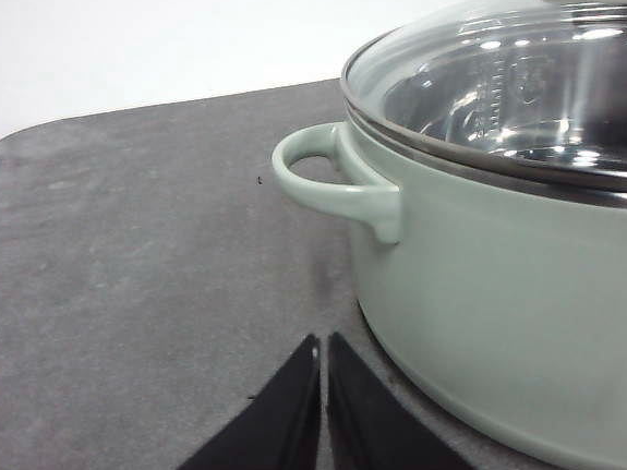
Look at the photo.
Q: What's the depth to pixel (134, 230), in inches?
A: 17.0 inches.
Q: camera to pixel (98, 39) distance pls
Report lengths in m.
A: 0.665 meters.
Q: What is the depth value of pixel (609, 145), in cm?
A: 32.4 centimeters.
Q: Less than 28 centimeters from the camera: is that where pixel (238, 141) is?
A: No.
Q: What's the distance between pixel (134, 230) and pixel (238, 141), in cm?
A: 18.8 centimeters.
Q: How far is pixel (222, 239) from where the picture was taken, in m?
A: 0.400 meters.
